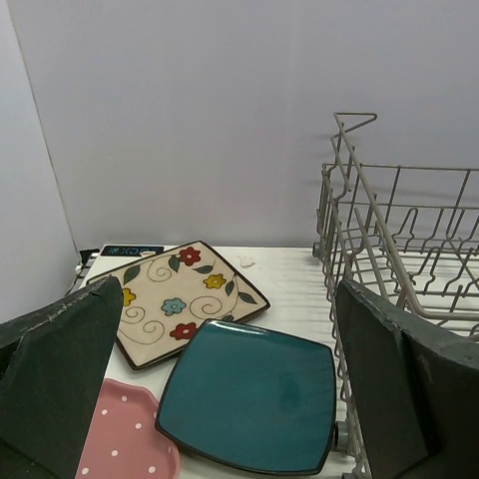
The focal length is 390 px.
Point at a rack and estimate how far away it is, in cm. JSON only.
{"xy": [460, 244], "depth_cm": 66.7}
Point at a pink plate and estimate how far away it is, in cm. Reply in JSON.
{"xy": [125, 448], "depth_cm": 39.3}
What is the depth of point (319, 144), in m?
0.613
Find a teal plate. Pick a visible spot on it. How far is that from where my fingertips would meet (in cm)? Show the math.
Where the fingertips would meet: pixel (227, 287), depth ≈ 14.9 cm
Teal plate: pixel (249, 398), depth ≈ 43.4 cm
Ahead = object depth - fingertip depth = 43.4 - 14.9 = 28.5 cm
Right of the fingertips ≈ 1.5 cm
Down from the fingertips ≈ 15.5 cm
Distance = √(ahead² + right² + down²) = √(28.5² + 1.5² + 15.5²) = 32.5 cm
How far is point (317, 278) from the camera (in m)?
0.637
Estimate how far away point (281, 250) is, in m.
0.705
